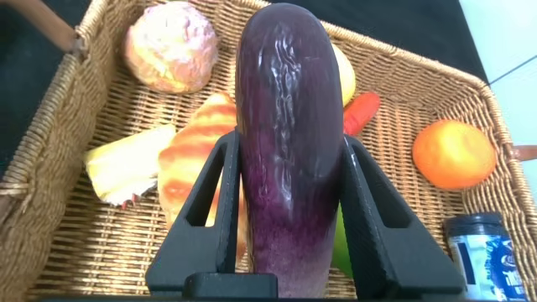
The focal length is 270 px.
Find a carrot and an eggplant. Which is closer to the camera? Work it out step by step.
Carrot: pixel (361, 110), depth ≈ 27.8 cm
Eggplant: pixel (288, 85), depth ≈ 8.8 cm
Depths: 8.8 < 27.8
Closer to the camera: eggplant
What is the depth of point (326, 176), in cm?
9.5
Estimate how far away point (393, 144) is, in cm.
31.0
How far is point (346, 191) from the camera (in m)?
0.098
